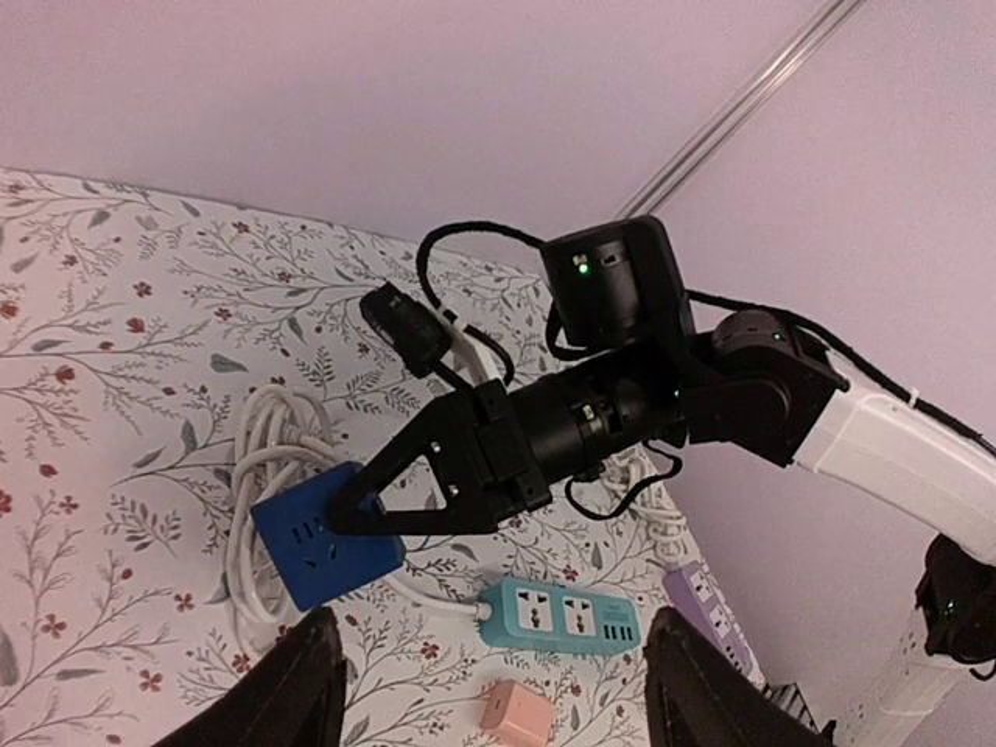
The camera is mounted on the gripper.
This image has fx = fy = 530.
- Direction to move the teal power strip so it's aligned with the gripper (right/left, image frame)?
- Left
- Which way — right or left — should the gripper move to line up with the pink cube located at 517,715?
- Right
